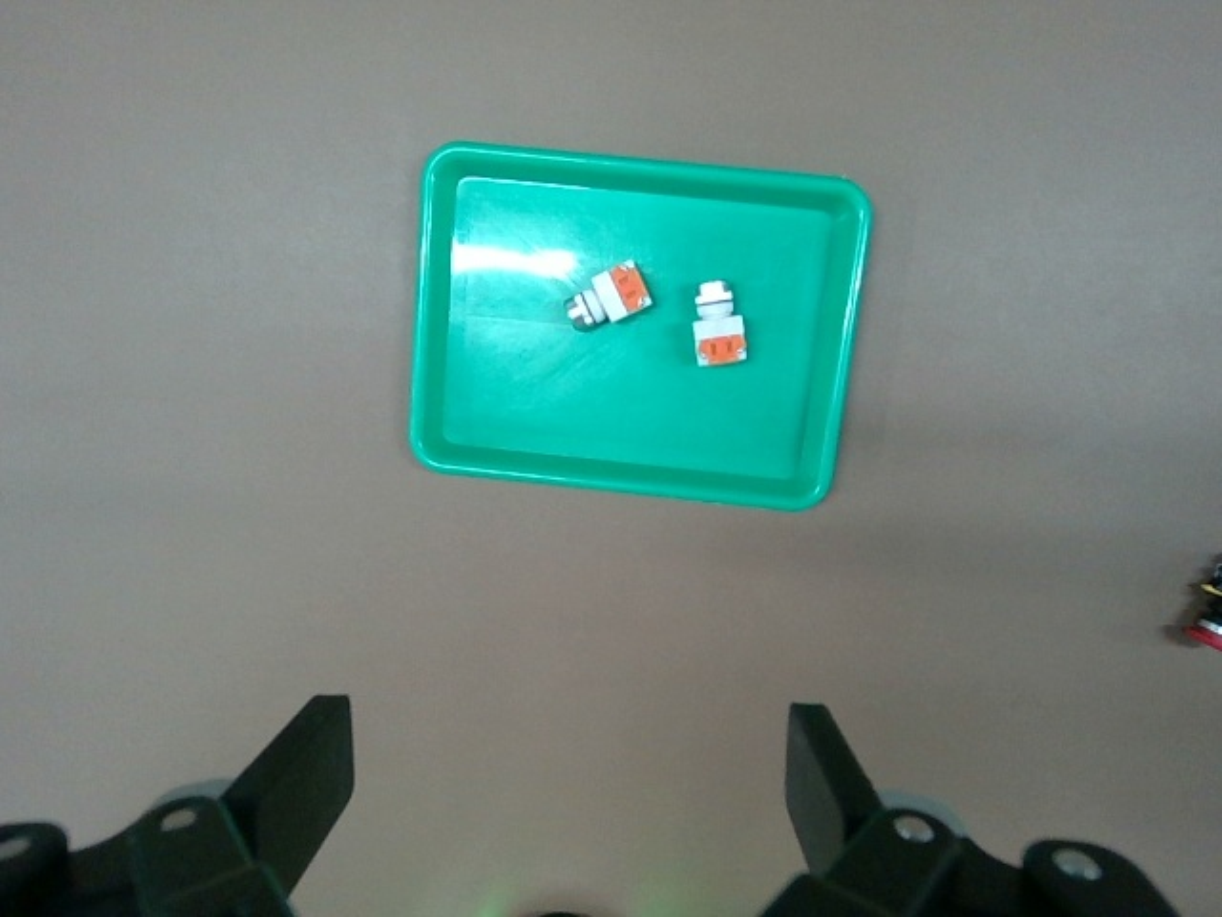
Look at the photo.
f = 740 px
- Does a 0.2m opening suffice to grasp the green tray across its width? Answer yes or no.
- no
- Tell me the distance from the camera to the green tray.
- 0.606m
